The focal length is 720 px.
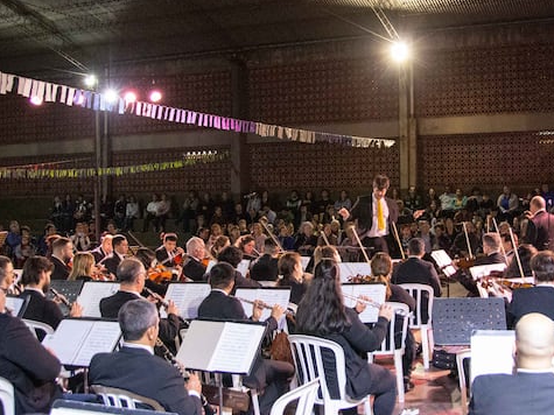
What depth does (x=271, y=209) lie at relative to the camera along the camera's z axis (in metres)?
18.4

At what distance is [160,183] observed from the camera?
836 inches

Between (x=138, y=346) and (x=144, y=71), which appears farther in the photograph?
(x=144, y=71)

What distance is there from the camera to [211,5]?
17.0 meters

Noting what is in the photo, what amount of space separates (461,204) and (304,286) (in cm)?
1003

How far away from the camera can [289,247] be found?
14.1 m

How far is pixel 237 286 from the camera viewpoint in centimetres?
683

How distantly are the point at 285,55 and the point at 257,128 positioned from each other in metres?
5.78

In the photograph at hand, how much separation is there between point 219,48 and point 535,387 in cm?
1764

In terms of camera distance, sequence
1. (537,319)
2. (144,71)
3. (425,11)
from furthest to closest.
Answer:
1. (144,71)
2. (425,11)
3. (537,319)

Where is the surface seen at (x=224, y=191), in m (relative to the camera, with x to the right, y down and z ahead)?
(-1.43, -0.44, 20.03)

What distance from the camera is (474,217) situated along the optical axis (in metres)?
14.4

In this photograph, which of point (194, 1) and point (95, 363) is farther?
point (194, 1)

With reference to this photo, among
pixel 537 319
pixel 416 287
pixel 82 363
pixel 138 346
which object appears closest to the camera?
pixel 537 319

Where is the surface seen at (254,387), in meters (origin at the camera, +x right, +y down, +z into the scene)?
(-0.15, 1.24, 5.01)

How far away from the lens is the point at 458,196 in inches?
626

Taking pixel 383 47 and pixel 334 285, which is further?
pixel 383 47

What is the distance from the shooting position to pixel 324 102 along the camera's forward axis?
1862 cm

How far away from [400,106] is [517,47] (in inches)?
121

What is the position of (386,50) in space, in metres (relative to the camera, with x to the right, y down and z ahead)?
(2.69, -3.85, 17.47)

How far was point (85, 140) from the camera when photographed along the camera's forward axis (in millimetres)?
22108

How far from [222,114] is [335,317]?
15.8m

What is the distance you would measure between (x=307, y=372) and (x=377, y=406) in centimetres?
54
